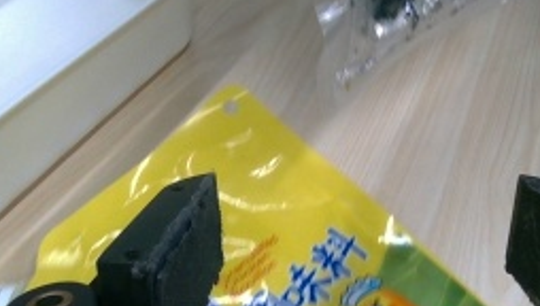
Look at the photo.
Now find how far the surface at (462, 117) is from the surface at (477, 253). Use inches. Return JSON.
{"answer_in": 3.3}
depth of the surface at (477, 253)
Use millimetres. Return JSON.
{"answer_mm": 199}
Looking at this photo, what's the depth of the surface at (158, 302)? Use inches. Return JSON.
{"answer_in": 2.7}
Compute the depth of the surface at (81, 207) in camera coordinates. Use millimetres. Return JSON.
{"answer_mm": 210}
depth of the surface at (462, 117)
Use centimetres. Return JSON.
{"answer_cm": 24.9}
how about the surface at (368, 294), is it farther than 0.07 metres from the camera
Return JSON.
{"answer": true}
